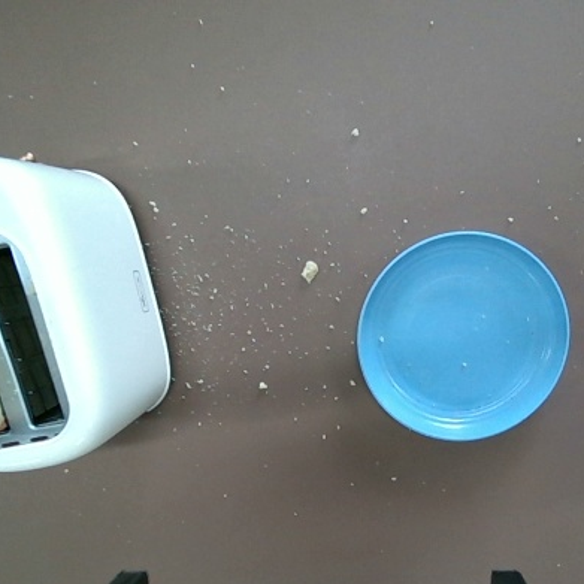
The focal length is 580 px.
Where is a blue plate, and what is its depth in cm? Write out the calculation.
Pixel: (465, 320)
Edge pixels: (357, 336), (568, 336)
Size in pixels = 568 - 357 = 211 px
Real size ≈ 19.7 cm
Depth = focal length · real size / size in pixels = 580 · 19.7 / 211 = 54.2 cm
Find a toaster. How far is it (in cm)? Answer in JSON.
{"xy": [41, 242], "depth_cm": 38.9}
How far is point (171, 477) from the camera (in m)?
0.60
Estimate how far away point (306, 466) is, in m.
0.59
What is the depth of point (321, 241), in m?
0.54
